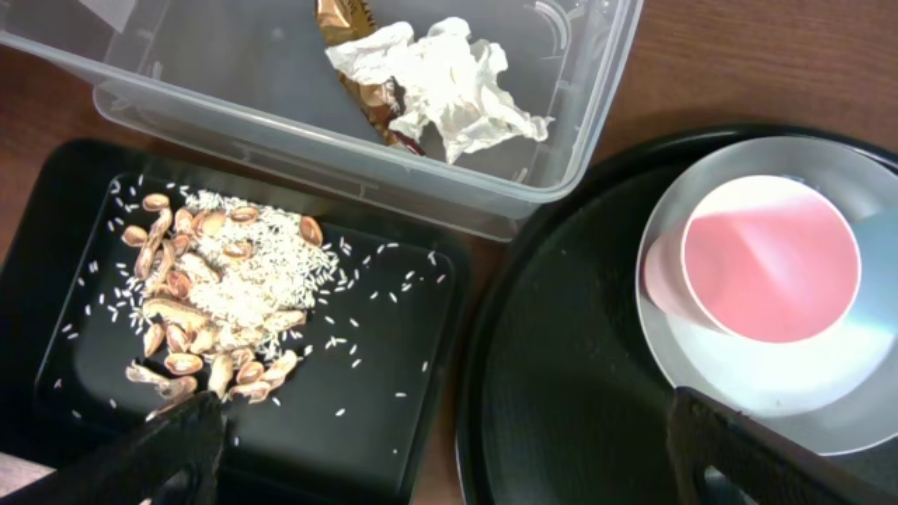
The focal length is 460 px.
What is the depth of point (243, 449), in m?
0.281
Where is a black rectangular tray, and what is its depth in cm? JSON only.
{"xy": [313, 456], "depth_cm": 28.0}
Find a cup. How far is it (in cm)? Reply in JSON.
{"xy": [752, 271], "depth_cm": 24.9}
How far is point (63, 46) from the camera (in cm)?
26.5
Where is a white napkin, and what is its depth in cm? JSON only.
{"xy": [444, 69], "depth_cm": 26.9}
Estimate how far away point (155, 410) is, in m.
0.286
